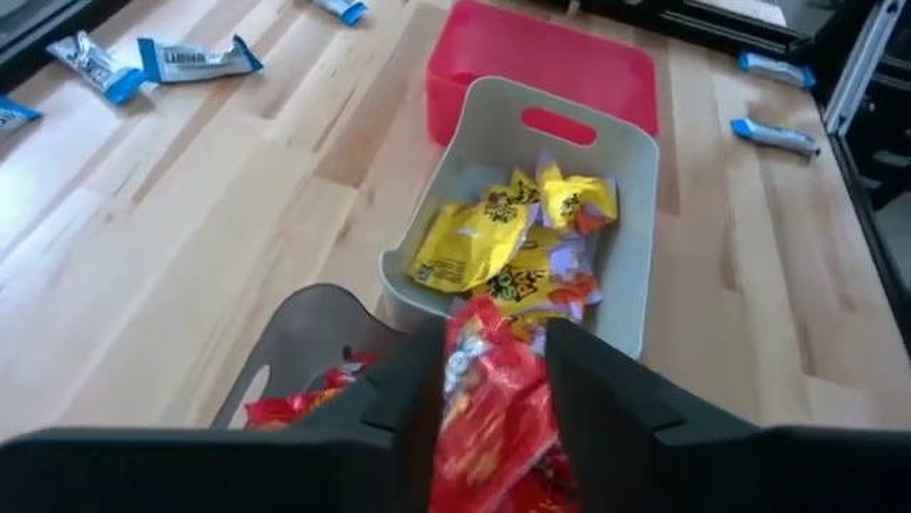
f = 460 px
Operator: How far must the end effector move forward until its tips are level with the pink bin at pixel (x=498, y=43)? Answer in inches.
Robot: About 14.6 inches.
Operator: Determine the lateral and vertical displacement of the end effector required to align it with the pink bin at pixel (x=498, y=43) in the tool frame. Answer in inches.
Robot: 1.0 inches right / 3.9 inches up.
